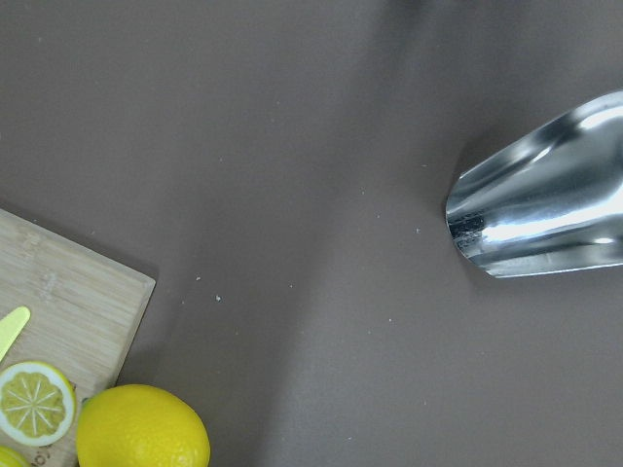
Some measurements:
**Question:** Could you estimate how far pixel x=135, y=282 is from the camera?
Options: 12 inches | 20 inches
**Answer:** 12 inches

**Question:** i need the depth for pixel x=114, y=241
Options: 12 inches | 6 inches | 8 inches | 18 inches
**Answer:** 12 inches

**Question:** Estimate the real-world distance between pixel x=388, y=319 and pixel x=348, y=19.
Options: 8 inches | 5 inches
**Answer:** 8 inches

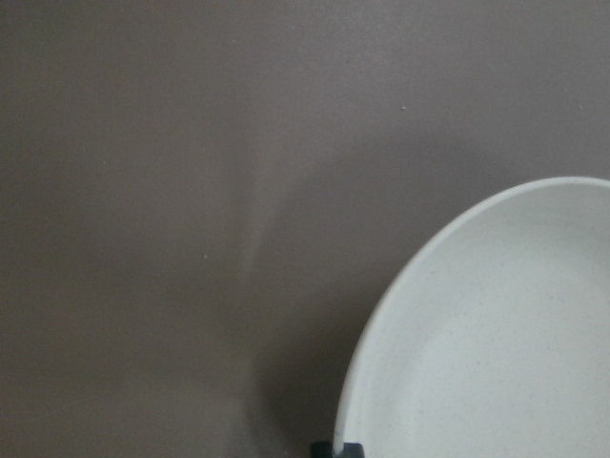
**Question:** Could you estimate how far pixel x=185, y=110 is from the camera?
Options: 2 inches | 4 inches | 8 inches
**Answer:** 8 inches

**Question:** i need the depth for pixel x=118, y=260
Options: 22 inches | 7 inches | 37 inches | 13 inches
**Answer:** 7 inches

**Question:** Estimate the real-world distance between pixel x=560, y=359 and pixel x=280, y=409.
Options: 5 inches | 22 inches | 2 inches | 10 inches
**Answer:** 5 inches

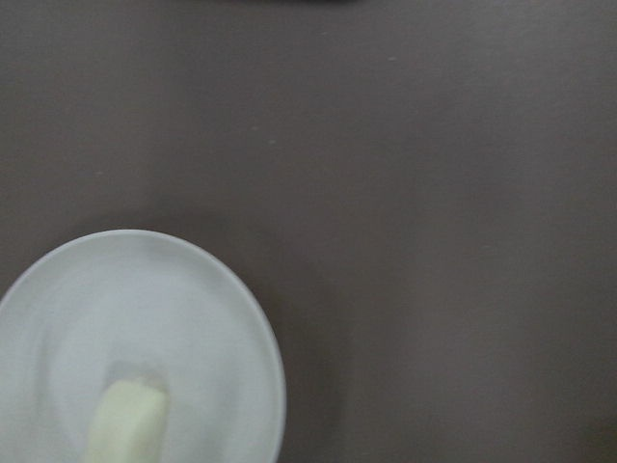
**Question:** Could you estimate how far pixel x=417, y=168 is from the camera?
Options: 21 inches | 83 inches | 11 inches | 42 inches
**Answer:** 11 inches

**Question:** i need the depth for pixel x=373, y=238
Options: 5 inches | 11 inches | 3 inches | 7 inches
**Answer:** 11 inches

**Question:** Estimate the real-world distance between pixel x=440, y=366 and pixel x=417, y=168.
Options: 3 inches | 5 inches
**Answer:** 5 inches

